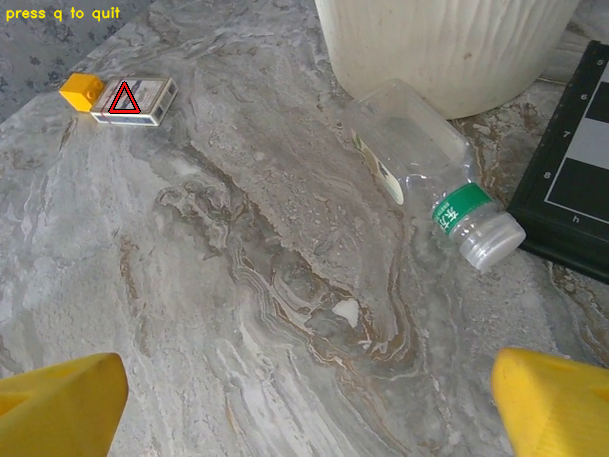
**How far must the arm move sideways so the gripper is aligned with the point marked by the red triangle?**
My estimate is 21.2 cm left.

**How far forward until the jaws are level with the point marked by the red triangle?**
Looks like 38.7 cm.

